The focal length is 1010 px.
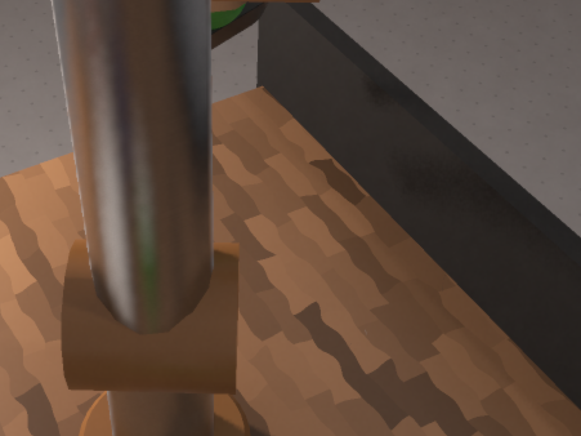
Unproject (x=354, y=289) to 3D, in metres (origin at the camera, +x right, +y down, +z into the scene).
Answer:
(0.053, 0.059, 0.841)

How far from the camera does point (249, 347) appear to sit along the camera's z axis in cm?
79.2

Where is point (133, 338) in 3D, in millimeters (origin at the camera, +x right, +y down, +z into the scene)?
(-87, 67, 559)

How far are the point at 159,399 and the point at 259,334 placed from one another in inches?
8.13

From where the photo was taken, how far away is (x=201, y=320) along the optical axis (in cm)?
55.9

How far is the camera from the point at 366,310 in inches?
32.52

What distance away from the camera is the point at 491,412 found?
2.499 feet

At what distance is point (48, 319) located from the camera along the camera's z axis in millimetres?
802

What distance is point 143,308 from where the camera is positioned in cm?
54.2

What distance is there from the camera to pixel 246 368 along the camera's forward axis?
0.78 metres

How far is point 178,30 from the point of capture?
0.42m

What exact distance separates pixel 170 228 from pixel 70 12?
0.431ft

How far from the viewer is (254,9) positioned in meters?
0.66

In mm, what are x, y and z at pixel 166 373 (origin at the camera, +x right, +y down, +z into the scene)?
(-70, 87, 569)
